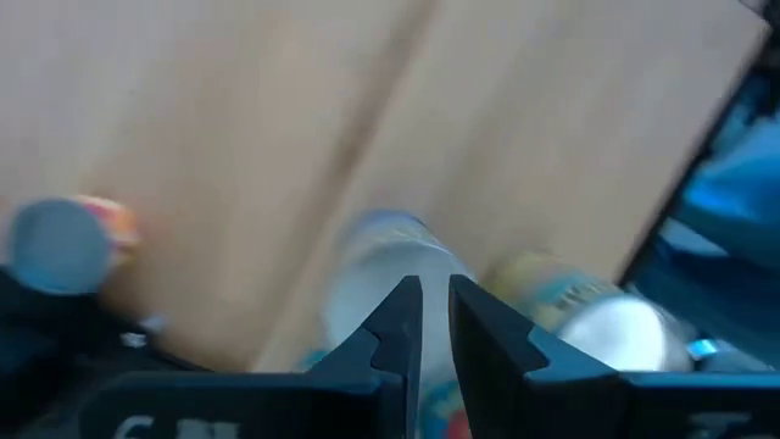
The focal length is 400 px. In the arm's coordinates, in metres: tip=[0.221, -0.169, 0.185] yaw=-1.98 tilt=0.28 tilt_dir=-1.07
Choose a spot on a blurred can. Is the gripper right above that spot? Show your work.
Blurred can: pixel (389, 271)
Spot straight below the gripper: (395, 253)
Offset right in the image ≈ -0.004 m
Offset up in the image ≈ -0.007 m
Image right, in the arm's axes = (cos(yaw), sin(yaw)) = (cos(-1.98), sin(-1.98)) = (-0.398, -0.917)
Image up, in the arm's axes = (-sin(yaw), cos(yaw)) = (0.917, -0.398)
Move = offset right × image right + offset up × image up = -0.004 × (-0.398, -0.917) + (-0.007) × (0.917, -0.398) = (-0.005, 0.006) m
Target = tip + move = (0.221, -0.169) + (-0.005, 0.006) = (0.216, -0.163) m
Length of the move = √((-0.005)² + 0.006²) = 0.008 m
Lined up (within 0.02 m)? 0.008 < 0.02, so yes
